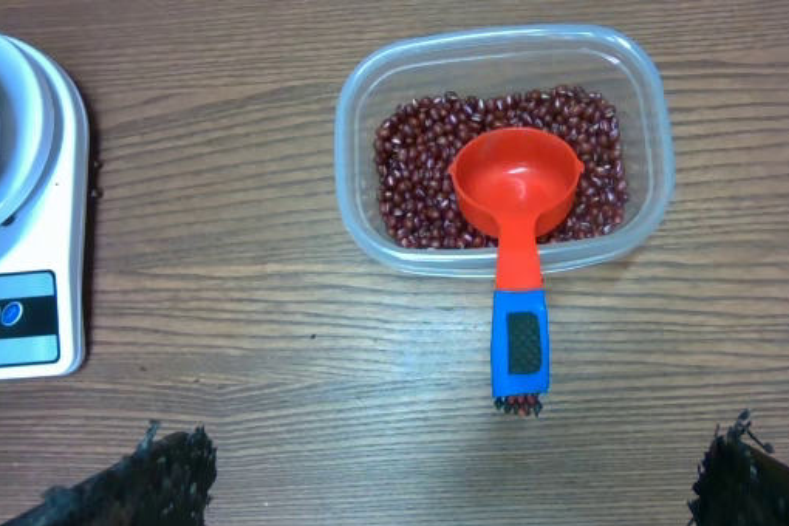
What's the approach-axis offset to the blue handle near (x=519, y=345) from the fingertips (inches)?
3.9
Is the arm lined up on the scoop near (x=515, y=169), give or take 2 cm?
No.
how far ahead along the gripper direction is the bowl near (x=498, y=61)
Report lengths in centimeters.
20.5
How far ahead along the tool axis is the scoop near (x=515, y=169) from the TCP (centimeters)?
21.2
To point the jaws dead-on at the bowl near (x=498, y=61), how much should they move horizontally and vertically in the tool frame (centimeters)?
1.8 to the right and 6.5 up
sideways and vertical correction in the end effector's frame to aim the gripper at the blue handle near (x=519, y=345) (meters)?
0.022 to the right and 0.037 down
